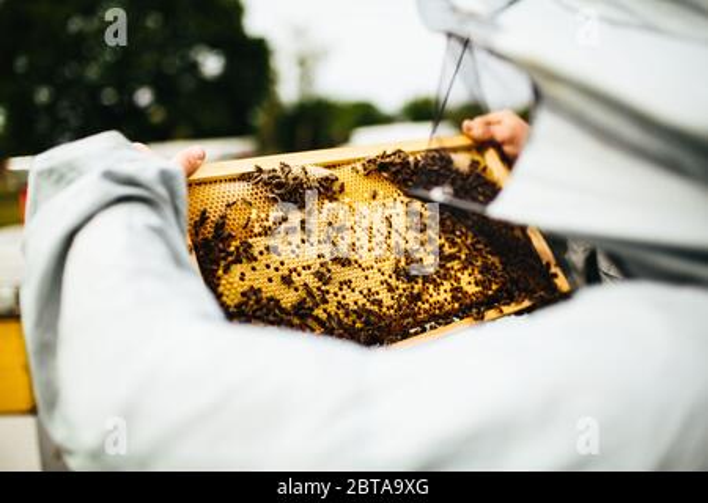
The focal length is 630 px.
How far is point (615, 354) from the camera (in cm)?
37.0
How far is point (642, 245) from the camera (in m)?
0.397
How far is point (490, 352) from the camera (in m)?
0.376
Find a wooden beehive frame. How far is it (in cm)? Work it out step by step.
Pixel: (411, 148)
Endpoints: (206, 164), (568, 283)
Apparent span = sqrt((568 - 206)^2 + (283 - 164)^2) = 381 px
Real span: about 42.0 cm
Distance = focal length * real span / apparent span = 630 * 42.0 / 381 = 69.4 cm
